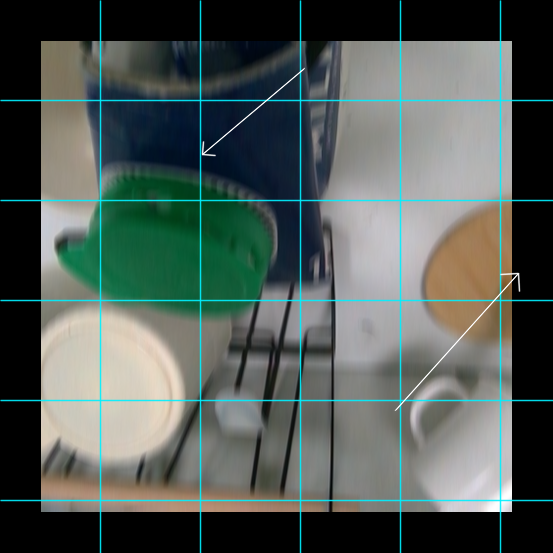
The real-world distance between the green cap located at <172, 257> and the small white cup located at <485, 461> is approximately 189 mm.
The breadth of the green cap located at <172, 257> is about 35 mm.
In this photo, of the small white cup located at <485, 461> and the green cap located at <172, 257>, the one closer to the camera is the green cap.
